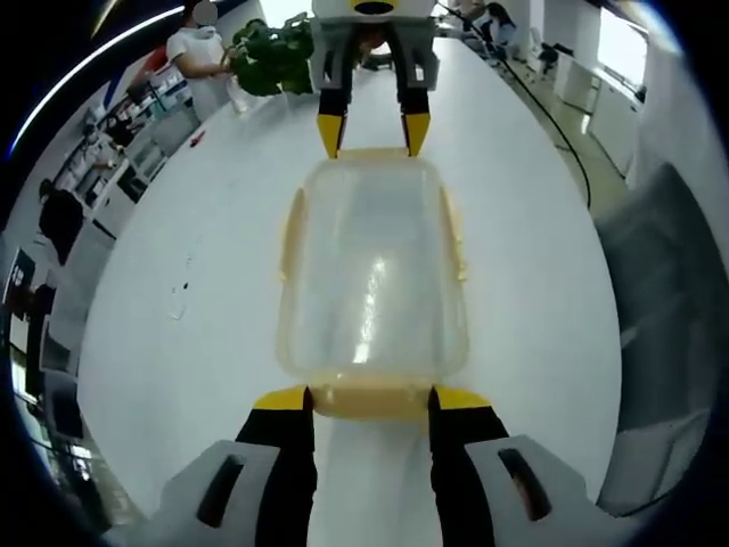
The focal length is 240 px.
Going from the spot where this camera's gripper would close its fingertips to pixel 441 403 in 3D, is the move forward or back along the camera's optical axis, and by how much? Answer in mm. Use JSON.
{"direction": "back", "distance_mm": 39}

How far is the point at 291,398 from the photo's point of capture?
0.299ft

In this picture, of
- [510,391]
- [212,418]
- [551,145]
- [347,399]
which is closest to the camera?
[347,399]

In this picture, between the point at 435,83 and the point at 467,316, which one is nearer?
the point at 435,83

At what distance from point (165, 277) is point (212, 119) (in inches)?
32.82

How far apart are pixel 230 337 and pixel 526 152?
51.4 cm

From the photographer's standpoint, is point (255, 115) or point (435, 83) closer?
point (435, 83)

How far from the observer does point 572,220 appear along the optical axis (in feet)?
0.78

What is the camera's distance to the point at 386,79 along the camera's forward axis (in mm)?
524

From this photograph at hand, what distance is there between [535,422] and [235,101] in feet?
3.38

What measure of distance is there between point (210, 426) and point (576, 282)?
0.45 m

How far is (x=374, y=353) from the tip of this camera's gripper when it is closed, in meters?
0.05

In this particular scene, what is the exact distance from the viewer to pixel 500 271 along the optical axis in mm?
227

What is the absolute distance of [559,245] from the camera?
8.92 inches

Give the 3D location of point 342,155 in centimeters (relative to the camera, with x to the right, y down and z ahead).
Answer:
(-2.4, -10.1, 18.8)

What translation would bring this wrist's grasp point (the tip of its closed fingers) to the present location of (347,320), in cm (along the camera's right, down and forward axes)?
(-1.5, -1.4, 6.3)

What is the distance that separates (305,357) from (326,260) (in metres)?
0.08

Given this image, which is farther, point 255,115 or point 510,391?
point 255,115

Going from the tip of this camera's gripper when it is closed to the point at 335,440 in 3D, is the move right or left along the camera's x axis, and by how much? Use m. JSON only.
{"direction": "left", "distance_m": 0.029}

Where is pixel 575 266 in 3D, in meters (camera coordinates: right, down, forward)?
(0.245, -0.010, 0.211)

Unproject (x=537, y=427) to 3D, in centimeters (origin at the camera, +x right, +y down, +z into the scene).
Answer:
(15.4, 14.2, 15.0)

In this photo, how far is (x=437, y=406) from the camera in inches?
3.32

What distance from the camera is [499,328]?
0.661 feet

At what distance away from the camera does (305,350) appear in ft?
0.59

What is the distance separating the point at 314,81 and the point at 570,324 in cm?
32.7

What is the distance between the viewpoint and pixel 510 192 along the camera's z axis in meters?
0.27

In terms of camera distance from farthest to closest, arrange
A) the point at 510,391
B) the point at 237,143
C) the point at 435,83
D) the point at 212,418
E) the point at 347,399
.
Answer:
the point at 237,143, the point at 212,418, the point at 510,391, the point at 435,83, the point at 347,399
